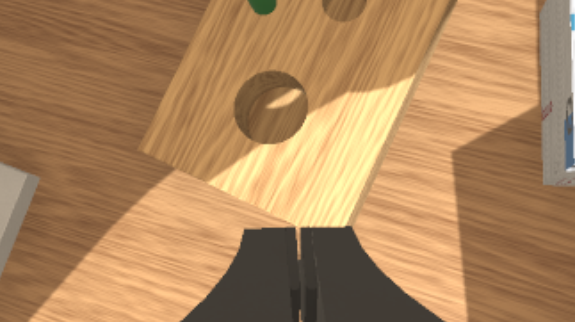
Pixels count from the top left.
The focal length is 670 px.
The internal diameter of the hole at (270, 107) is 0.030 metres.
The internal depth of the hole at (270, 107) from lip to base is 0.025 metres.
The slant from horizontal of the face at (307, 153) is 0 deg.
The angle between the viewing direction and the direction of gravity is 14 deg.
